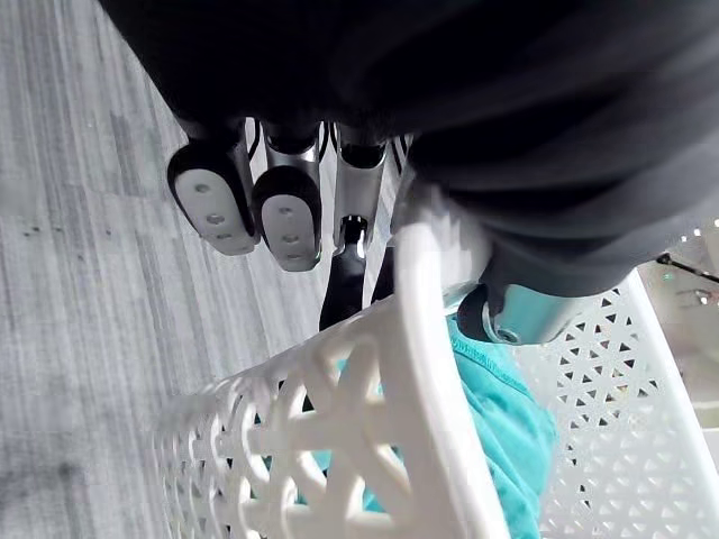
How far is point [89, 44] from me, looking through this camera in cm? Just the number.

65.7

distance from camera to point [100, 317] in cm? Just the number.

54.5

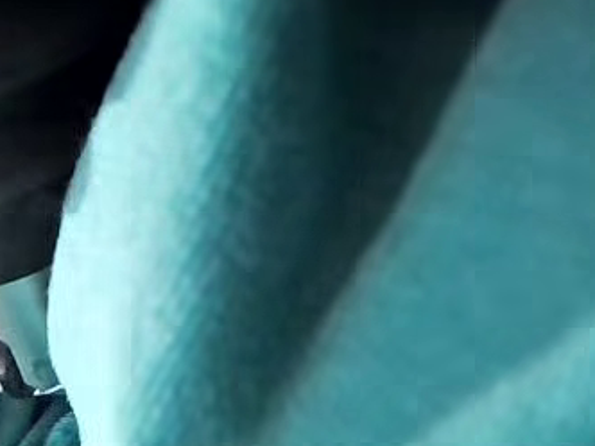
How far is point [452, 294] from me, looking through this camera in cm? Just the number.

5.4

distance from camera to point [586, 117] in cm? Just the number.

4.5

